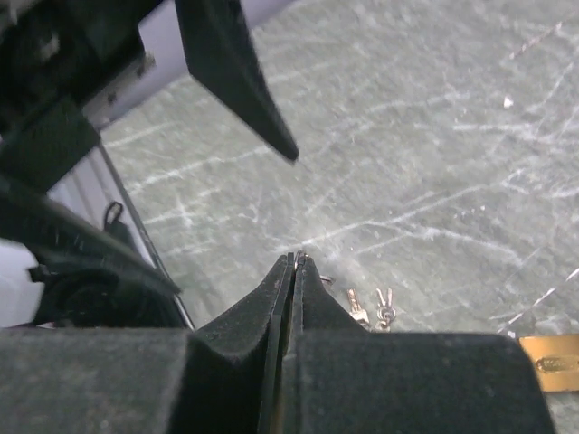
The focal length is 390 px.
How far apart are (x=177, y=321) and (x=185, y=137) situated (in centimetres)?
24.0

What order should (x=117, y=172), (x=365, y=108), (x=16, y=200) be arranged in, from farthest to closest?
(x=117, y=172)
(x=365, y=108)
(x=16, y=200)

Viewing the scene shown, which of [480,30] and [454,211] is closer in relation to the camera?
[454,211]

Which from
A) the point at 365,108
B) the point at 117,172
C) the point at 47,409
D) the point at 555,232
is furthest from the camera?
the point at 117,172

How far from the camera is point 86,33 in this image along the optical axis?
0.508 ft

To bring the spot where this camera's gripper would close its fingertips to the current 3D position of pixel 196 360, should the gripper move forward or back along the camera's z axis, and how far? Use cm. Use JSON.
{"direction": "back", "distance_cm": 11.3}

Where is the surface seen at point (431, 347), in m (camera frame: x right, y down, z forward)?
(0.012, 0.011, 0.032)

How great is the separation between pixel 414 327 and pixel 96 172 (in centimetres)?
44.8

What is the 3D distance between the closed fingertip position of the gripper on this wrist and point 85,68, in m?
0.122

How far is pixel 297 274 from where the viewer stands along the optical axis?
0.400ft

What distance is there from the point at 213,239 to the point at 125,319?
0.407 ft

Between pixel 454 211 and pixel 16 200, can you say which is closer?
pixel 16 200

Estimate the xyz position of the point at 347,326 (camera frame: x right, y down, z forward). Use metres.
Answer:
(0.012, 0.023, 0.080)

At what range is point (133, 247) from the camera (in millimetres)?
482

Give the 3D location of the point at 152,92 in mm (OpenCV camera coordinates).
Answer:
(-199, -181, 579)

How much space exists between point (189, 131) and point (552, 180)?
43.7cm

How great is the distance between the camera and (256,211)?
46.2 centimetres

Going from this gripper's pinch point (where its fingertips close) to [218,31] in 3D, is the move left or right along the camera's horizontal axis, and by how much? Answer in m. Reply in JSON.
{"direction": "left", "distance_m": 0.031}

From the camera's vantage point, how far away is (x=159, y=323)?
1.413ft

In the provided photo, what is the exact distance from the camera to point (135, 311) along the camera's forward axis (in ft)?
1.388

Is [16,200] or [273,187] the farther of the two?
[273,187]

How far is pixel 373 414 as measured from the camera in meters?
0.029

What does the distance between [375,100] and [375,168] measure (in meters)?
0.095

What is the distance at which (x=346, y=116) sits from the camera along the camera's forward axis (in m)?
0.481

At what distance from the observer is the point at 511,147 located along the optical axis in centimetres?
41.6

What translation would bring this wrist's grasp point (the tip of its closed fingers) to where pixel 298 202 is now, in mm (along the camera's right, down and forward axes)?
(9, -34, 303)

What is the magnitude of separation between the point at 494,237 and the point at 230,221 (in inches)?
11.36
